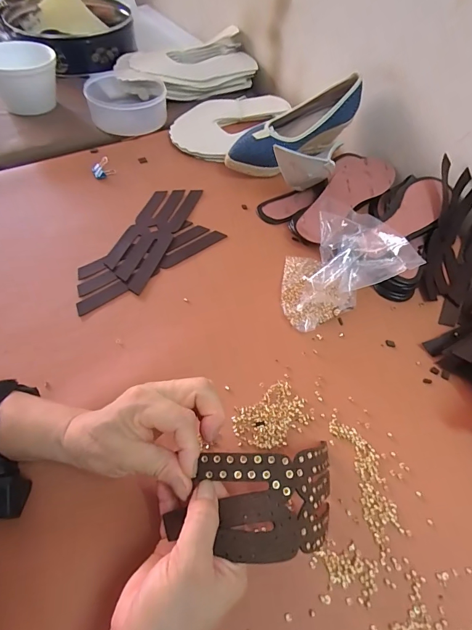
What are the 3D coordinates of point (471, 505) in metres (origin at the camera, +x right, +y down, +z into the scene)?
(0.215, 0.174, 0.334)

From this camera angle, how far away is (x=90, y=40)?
2.377 feet

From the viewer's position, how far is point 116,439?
0.844 feet

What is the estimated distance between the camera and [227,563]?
0.239 m

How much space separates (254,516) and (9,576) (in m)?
0.212

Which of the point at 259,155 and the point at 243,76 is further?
the point at 243,76

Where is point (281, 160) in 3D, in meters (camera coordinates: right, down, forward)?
(0.062, -0.212, 0.503)

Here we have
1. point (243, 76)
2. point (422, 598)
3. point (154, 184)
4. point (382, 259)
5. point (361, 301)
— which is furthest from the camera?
point (243, 76)

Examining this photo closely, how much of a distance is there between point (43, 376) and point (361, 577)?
0.347m

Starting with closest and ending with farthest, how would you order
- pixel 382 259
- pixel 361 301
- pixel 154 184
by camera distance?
1. pixel 382 259
2. pixel 361 301
3. pixel 154 184

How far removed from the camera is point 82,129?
64.5cm

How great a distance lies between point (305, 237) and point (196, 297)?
0.574 feet

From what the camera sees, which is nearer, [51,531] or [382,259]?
[51,531]

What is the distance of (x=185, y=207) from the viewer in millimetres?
549

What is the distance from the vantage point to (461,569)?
305mm

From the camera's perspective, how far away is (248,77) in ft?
2.457

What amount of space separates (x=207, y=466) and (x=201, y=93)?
0.712 metres

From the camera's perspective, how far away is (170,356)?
16.01 inches

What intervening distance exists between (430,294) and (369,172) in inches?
9.39

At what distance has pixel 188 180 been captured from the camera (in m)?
0.583

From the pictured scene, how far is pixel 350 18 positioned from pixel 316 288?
1.699 feet

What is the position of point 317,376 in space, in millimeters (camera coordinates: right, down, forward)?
(89, 68, 401)
